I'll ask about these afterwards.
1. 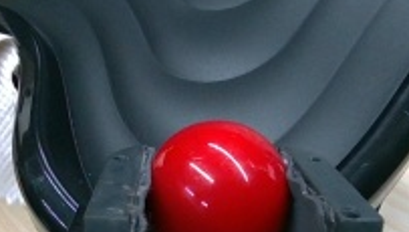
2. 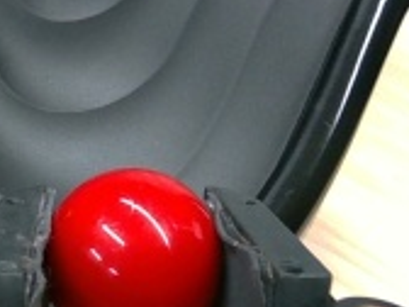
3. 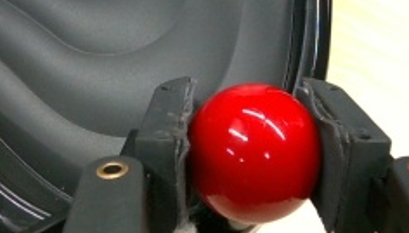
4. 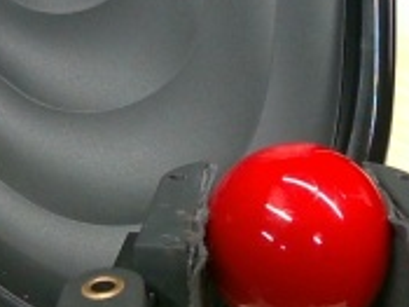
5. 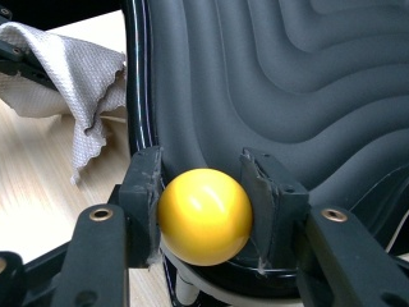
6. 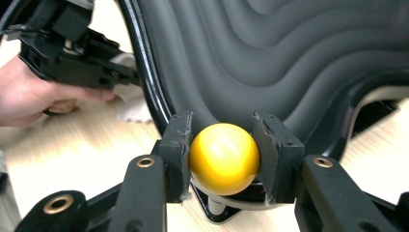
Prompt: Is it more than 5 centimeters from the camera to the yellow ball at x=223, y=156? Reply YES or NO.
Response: YES.

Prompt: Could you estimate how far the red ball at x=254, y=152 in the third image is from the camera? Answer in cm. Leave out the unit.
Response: 8.3

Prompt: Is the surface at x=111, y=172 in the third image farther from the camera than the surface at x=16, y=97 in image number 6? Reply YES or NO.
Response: NO.

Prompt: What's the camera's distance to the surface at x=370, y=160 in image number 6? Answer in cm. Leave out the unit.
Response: 23.2

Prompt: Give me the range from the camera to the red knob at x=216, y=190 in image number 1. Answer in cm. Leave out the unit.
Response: 8.6

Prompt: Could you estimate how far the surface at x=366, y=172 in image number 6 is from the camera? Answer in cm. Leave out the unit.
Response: 22.4

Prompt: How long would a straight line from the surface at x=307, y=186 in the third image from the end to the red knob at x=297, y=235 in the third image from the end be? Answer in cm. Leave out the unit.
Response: 0.9

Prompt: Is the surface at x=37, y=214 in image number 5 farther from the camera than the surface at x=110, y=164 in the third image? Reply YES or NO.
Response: YES.

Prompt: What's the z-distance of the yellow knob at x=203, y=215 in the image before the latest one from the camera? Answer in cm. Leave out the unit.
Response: 8.6

